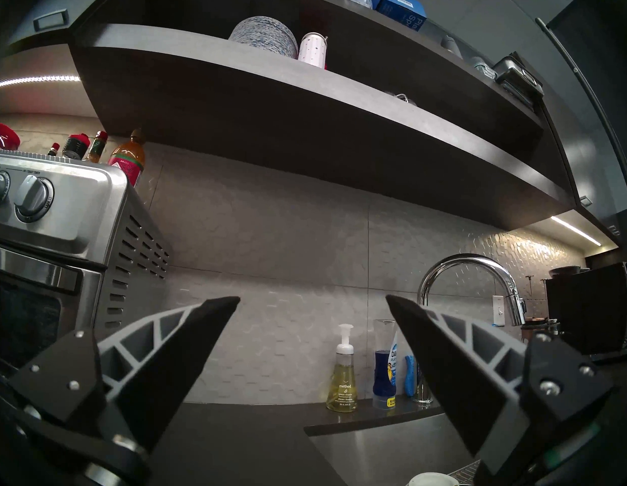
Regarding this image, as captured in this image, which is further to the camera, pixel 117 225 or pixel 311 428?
pixel 311 428

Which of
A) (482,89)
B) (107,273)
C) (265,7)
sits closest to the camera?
(107,273)

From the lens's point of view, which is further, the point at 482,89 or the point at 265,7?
the point at 482,89

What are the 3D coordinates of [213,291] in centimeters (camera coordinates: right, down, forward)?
(-24.0, 11.6, 57.7)

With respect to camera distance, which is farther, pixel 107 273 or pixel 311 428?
pixel 311 428

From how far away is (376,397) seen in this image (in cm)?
57.9

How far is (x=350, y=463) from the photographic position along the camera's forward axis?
1.264 feet

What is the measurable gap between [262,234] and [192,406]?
43.3 centimetres

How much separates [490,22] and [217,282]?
2.341 metres

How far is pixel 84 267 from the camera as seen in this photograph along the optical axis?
20.0 cm

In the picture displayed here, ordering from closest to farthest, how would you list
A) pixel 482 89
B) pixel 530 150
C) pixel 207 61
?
pixel 207 61, pixel 482 89, pixel 530 150

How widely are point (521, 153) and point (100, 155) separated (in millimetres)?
1567

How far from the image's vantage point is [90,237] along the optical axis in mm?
204

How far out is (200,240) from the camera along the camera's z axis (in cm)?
59.2

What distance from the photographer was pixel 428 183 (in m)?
0.718

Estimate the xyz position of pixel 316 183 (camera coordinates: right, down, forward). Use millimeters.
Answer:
(9, -181, 735)

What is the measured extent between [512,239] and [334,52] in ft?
3.630

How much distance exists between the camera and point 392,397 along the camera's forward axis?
0.571m

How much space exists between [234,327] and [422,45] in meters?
0.968

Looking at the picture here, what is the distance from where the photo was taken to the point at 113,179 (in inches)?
9.03

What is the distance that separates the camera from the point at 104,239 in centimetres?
21.4

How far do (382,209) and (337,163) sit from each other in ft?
0.820

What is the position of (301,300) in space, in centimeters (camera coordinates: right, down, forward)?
(-3.1, 15.1, 64.5)
